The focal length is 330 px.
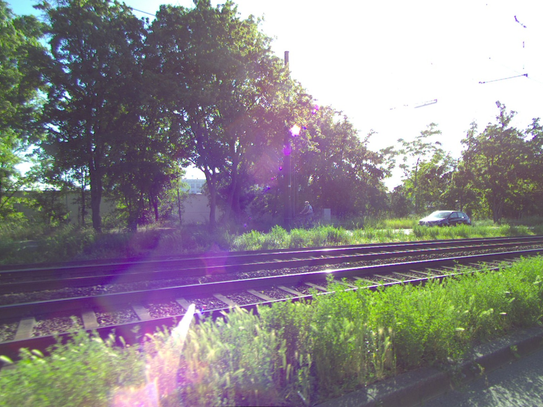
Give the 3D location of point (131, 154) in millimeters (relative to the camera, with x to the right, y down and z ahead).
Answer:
(-6399, -2153, 15021)

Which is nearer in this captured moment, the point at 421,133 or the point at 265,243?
the point at 265,243

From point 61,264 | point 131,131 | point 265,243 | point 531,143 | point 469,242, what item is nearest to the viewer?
point 61,264

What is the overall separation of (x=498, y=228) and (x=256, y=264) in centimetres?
1835

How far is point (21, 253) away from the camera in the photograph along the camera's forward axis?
7683mm

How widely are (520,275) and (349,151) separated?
30087mm

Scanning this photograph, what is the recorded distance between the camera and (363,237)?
45.2ft

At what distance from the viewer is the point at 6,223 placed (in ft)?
44.6

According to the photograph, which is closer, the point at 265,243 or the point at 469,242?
the point at 265,243

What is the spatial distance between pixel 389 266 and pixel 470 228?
14070mm

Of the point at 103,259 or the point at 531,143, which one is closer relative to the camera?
the point at 103,259

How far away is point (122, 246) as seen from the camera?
9.01 meters

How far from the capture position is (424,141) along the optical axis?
1837 inches

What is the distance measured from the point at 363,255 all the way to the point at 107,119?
14.2 meters

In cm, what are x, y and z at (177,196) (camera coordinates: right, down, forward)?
(-784, -52, 2753)

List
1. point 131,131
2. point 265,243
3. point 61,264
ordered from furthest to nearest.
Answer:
1. point 131,131
2. point 265,243
3. point 61,264

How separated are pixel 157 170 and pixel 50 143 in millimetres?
4546

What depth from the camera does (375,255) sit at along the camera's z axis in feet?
31.5

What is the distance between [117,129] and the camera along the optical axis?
1424cm

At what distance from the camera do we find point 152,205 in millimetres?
26549

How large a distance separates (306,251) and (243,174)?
548 inches

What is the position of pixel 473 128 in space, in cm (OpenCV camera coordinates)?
(1797, -639, 3073)

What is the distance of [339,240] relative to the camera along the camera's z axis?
1280 centimetres
